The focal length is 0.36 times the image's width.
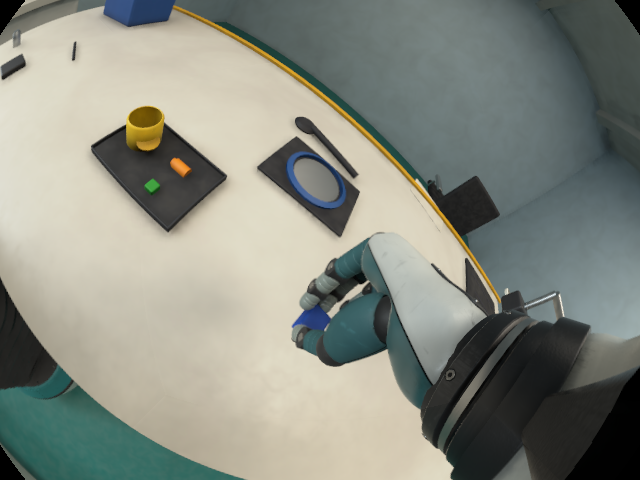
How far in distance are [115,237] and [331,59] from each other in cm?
361.0

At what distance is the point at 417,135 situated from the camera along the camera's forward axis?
3.018 metres

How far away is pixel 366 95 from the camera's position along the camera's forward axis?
287.9cm

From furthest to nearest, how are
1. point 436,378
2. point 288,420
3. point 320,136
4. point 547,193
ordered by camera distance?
point 547,193, point 320,136, point 288,420, point 436,378

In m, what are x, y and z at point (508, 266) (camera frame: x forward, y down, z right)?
(2.636, 0.402, 2.862)

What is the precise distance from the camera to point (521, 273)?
235.8 cm

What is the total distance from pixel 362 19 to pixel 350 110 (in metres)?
1.450

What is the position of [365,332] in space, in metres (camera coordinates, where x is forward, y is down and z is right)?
(0.093, 0.040, 0.020)

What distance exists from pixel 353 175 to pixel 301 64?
11.134 ft

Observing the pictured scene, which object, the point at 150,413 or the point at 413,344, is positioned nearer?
the point at 413,344

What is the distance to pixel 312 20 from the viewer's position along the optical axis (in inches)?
88.09

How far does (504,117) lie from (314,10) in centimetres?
314.6

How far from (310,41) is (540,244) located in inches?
178.95

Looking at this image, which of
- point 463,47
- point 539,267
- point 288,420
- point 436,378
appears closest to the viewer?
point 436,378

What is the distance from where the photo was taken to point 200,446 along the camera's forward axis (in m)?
0.173

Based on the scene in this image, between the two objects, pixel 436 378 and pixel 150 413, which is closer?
pixel 436 378

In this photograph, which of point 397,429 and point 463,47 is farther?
point 463,47

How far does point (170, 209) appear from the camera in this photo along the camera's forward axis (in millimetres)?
281

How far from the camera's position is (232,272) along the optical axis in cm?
31.2

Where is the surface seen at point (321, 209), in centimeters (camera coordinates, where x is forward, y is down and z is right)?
(46.3, -6.2, 0.3)

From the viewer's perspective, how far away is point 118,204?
23.9 cm

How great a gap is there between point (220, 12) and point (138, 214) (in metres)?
4.310

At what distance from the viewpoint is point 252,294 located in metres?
0.316
